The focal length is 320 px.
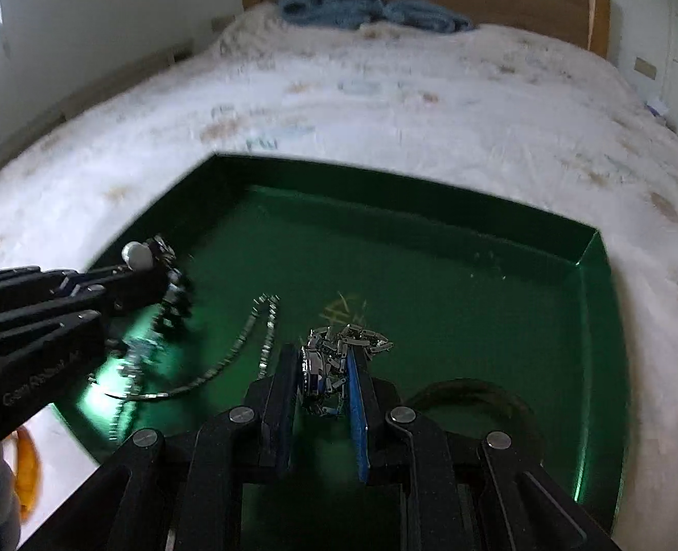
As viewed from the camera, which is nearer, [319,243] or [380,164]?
[319,243]

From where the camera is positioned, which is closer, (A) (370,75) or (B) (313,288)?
(B) (313,288)

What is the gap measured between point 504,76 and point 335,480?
793mm

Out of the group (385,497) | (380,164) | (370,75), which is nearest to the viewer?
(385,497)

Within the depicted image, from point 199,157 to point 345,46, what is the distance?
802mm

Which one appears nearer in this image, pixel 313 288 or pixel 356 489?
pixel 356 489

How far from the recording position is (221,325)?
0.538 feet

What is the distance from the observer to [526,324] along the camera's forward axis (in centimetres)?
15.4

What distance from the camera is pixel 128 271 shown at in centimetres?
13.1

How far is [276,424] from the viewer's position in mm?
71

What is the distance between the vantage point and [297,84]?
484 millimetres

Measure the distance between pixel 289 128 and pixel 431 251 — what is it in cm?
23.8

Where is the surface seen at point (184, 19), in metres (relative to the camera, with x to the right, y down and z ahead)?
(-0.913, -1.564, 1.284)

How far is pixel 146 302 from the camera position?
5.24 inches

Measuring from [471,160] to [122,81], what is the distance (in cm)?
171.4

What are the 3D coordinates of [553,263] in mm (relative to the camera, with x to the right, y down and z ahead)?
(145, -8, 179)

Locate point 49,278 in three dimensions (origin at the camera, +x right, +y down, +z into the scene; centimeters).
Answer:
(-13.7, 0.2, 10.4)

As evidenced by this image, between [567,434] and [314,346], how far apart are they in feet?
0.43

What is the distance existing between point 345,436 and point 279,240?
0.428 ft

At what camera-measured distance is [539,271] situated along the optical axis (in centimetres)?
17.6

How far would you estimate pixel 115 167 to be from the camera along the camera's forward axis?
0.33 metres

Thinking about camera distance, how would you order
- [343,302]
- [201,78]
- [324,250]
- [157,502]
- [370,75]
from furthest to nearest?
[201,78] → [370,75] → [324,250] → [343,302] → [157,502]

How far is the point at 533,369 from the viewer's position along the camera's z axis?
136 mm
